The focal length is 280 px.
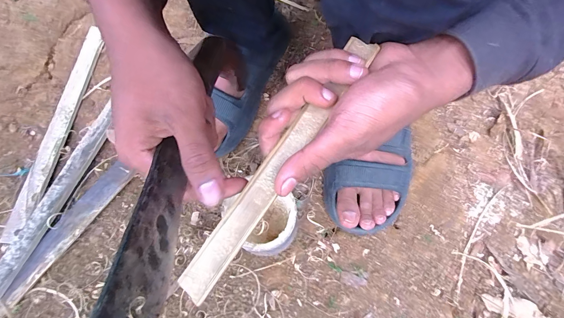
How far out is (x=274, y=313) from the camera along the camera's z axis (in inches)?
14.63

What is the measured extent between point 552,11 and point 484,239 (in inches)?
13.06

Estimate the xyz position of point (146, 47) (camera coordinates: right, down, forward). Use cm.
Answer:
(-8.6, -7.1, 18.0)

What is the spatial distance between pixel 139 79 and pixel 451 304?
17.63 inches

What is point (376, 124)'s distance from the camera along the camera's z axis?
0.558 feet

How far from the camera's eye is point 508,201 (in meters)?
0.423

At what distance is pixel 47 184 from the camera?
0.410 meters

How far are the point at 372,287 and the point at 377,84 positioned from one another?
312 mm

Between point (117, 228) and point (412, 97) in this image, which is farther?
point (117, 228)

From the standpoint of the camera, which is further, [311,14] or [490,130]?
[311,14]

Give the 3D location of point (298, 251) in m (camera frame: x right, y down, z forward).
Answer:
(0.023, 0.130, 0.399)

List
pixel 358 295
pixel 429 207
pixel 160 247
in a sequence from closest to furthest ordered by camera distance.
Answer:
1. pixel 160 247
2. pixel 358 295
3. pixel 429 207

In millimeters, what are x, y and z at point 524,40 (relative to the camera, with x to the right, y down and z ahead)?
(160, -78, 184)

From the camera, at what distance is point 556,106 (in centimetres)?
45.1

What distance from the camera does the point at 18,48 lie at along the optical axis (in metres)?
0.478

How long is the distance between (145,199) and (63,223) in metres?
0.317

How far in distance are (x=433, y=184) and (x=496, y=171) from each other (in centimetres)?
10.3

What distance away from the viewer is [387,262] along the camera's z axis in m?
0.395

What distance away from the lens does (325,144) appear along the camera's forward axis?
177 millimetres

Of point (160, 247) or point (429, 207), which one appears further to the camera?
point (429, 207)

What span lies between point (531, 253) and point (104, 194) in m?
0.617

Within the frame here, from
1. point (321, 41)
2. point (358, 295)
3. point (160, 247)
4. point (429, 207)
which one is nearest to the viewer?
point (160, 247)

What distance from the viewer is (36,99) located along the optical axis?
17.79 inches
